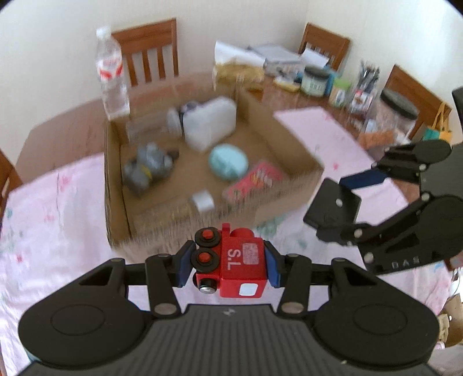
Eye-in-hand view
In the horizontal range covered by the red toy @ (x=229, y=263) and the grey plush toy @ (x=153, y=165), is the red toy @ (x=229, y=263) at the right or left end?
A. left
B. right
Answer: B. right
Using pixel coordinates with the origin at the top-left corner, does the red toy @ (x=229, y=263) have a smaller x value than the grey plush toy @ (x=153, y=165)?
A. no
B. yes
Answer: A. no
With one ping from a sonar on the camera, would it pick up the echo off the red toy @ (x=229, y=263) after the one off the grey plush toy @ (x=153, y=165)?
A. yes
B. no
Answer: B. no
